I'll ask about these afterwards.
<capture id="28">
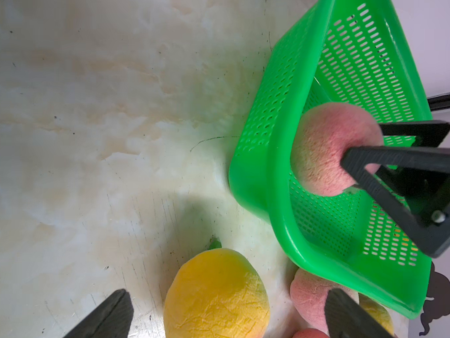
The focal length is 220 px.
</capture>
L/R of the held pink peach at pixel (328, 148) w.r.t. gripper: right
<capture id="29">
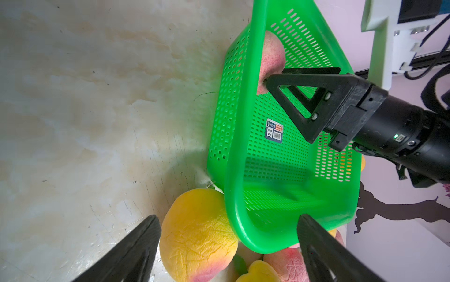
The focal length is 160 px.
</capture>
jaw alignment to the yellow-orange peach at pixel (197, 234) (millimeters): left 24, down 38
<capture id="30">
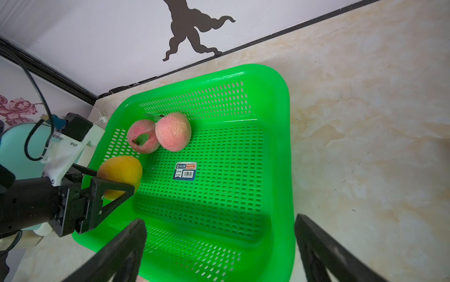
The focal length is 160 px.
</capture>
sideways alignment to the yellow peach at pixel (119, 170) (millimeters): left 184
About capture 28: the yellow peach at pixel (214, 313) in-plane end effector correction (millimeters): left 6, down 42
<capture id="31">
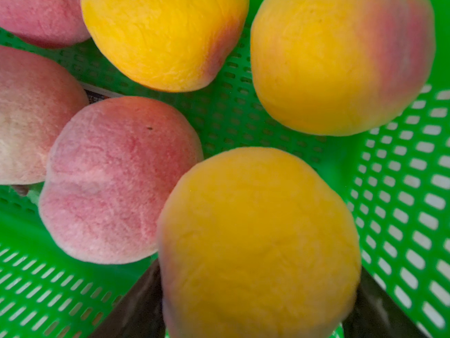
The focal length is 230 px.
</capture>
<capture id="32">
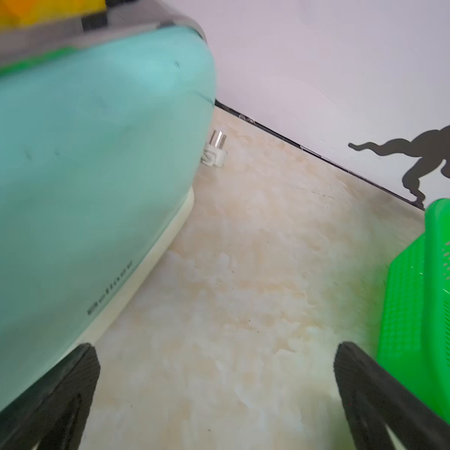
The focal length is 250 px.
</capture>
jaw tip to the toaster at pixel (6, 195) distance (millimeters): 88
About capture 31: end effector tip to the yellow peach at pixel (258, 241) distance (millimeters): 36
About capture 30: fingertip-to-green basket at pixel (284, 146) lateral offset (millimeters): right 69
